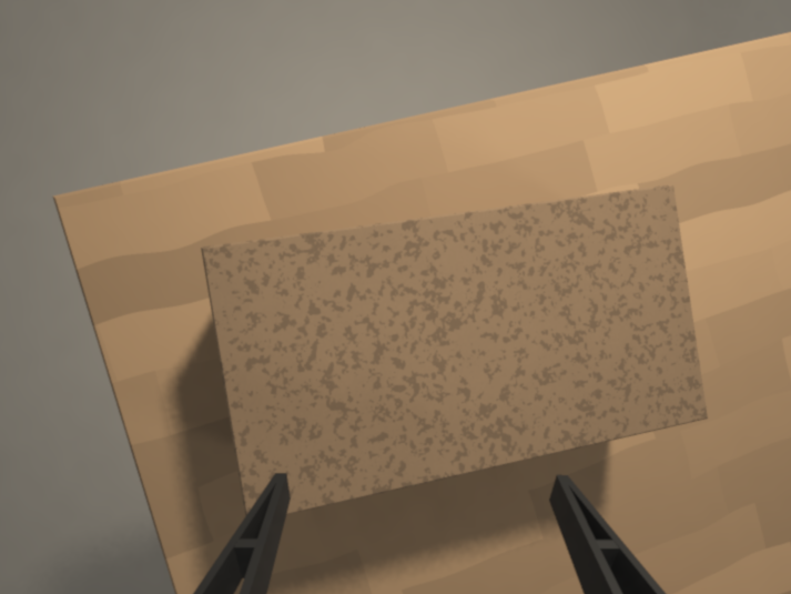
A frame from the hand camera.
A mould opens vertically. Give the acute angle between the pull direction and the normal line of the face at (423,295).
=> 0 degrees
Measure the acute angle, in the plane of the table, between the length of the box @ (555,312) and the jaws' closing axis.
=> 10 degrees
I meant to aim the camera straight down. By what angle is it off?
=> 7 degrees
